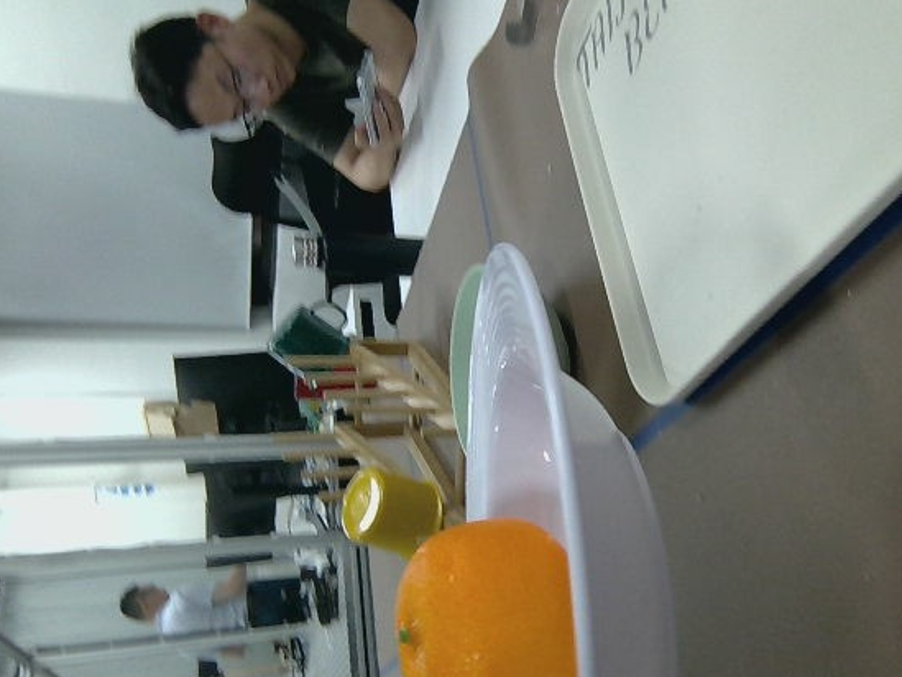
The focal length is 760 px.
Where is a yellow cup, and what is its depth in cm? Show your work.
Pixel: (391, 510)
Edge pixels: (381, 548), (403, 476)
Apparent span = √((403 − 381)² + (548 − 476)²) = 75 px
Physical span ≈ 6.8 cm
Depth = focal length × physical span / apparent span = 760 × 6.8 / 75 = 68.9 cm
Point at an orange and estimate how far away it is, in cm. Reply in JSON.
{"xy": [487, 641], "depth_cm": 18.7}
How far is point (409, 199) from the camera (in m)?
1.322
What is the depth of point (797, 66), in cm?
29.9
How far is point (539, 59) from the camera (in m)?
0.551
